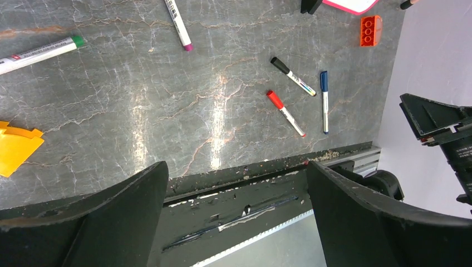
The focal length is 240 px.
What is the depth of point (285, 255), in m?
0.559
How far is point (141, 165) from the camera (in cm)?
29.3
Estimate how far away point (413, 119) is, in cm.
41.2
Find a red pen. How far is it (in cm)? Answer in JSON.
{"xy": [273, 97], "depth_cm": 40.1}
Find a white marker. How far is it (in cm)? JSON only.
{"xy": [323, 76], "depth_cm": 48.5}
